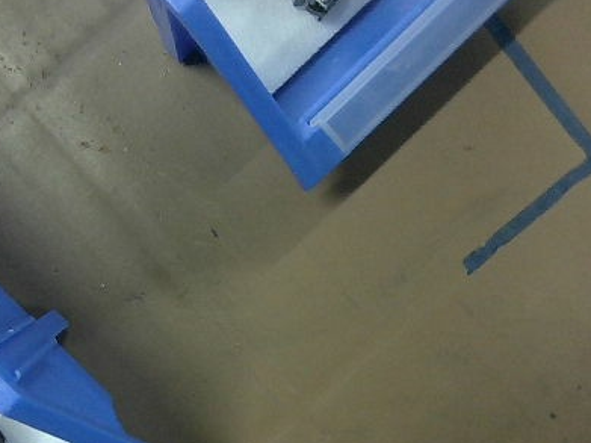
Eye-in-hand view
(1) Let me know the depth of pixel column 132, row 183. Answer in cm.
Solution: 41.3
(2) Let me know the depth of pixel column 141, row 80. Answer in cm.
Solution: 41.2
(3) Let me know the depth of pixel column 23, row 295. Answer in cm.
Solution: 40.7
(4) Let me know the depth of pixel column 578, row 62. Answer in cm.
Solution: 44.2
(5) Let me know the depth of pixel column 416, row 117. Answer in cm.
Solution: 43.1
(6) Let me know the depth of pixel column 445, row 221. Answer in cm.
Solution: 43.5
